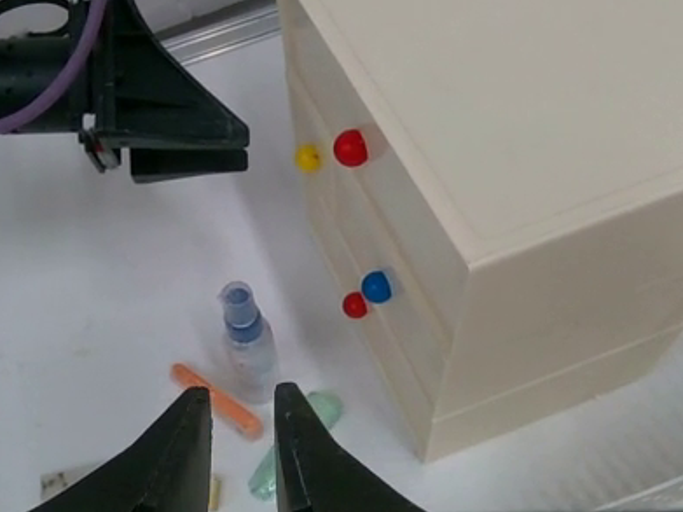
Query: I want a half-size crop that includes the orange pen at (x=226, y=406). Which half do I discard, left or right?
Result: Right
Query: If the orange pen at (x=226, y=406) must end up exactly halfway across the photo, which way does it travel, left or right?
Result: Right
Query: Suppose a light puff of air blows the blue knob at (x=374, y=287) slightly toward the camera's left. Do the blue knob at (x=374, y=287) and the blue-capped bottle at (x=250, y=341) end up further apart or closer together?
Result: Closer together
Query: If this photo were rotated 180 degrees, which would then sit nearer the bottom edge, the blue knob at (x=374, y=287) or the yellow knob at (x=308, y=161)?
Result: The yellow knob
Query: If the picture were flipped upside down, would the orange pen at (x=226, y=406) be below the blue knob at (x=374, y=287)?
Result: No
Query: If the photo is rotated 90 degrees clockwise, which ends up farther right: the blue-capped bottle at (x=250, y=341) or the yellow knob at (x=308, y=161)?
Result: The yellow knob
